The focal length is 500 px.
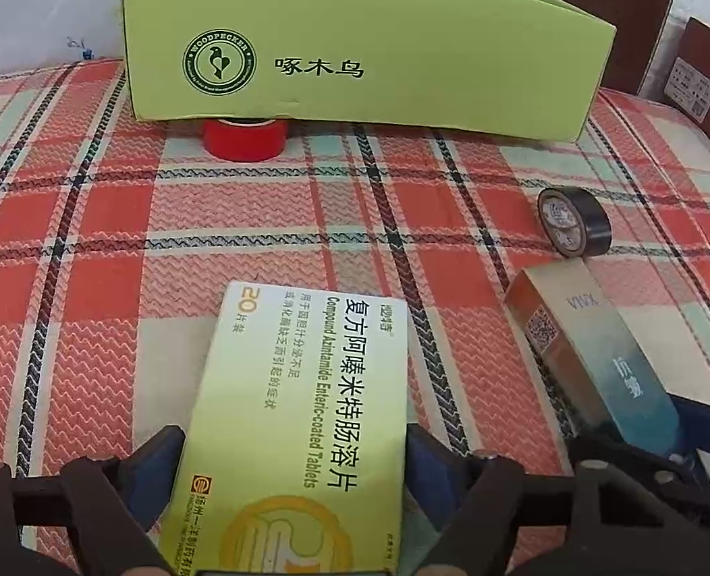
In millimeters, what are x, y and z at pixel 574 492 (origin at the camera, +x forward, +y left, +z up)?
(84, -43, -38)

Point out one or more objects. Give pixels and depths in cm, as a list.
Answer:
- open lime-green cardboard box (367, 65): 24.2 cm
- red tape roll (243, 139): 24.8 cm
- flat yellow-green cardboard medicine box (299, 429): 13.7 cm

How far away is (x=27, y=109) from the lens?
0.266 m

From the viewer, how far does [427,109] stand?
0.269 metres

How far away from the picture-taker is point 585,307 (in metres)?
0.196

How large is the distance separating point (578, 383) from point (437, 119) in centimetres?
16.8

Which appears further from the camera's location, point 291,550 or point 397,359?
point 397,359

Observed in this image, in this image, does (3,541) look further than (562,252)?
No

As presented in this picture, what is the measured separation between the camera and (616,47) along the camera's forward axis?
423mm

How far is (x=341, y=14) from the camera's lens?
8.63 inches

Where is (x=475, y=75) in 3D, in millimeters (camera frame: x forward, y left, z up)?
(257, -69, 118)

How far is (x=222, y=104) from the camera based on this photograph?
24.0 centimetres

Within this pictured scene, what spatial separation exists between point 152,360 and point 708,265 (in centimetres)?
34.1

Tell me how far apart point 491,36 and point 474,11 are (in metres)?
0.019

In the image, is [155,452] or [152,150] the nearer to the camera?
[155,452]

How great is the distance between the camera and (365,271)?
0.216 metres

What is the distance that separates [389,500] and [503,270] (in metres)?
0.139

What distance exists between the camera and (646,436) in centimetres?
16.1
